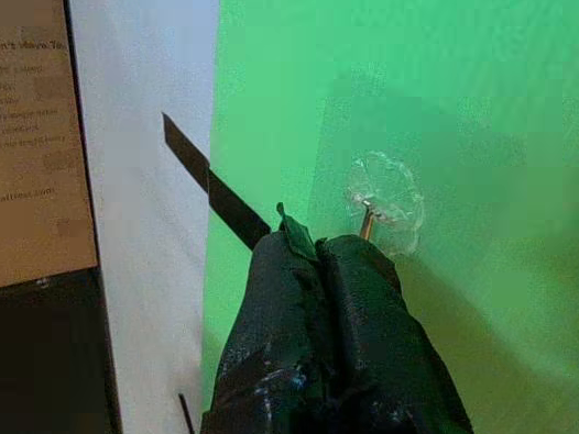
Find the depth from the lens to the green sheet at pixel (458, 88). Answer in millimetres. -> 85 millimetres
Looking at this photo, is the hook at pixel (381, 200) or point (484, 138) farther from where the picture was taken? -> The hook at pixel (381, 200)
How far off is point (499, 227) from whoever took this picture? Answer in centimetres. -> 8.3 centimetres
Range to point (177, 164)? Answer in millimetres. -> 238 millimetres
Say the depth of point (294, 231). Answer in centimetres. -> 10.1 centimetres
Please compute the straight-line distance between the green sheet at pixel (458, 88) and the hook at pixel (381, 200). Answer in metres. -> 0.032 metres
